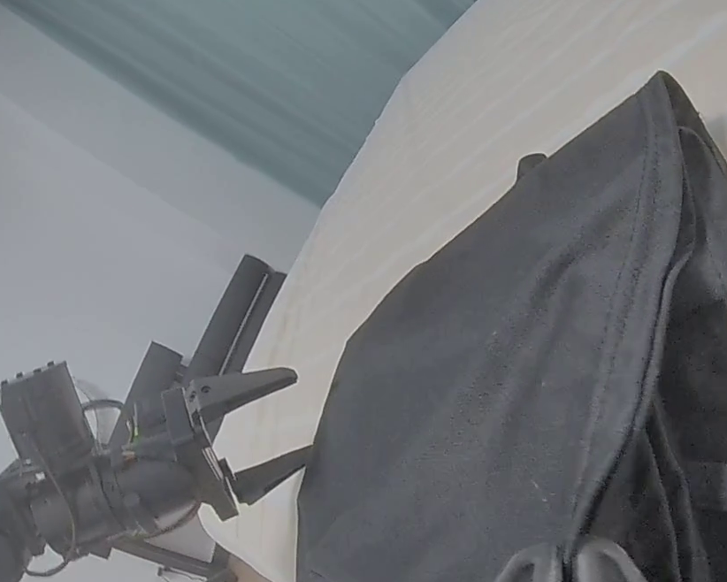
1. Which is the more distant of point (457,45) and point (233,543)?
Point (457,45).
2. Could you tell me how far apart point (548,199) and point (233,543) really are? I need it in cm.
56.6 cm.
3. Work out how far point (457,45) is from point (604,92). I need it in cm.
78.4 cm.
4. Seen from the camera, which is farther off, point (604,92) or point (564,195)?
Point (604,92).
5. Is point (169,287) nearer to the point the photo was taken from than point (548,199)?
No.
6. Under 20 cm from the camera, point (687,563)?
Yes.
